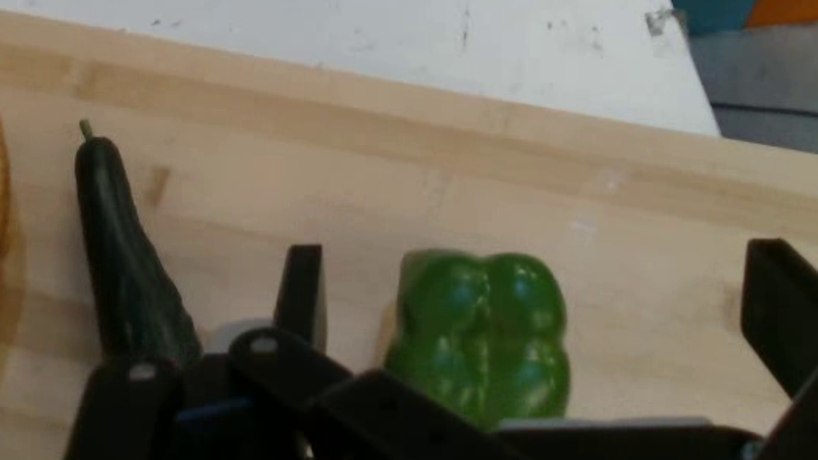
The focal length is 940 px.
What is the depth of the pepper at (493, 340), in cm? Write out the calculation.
Physical size ≈ 5.4 cm
Opposite edges: (391, 340), (563, 340)
Size in pixels = 563 - 391 = 172 px
Distance from the camera = focal length × physical size / size in pixels = 940 × 5.4 / 172 = 29.5 cm
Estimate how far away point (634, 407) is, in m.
0.359
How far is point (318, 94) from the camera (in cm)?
44.8
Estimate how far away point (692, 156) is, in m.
0.418
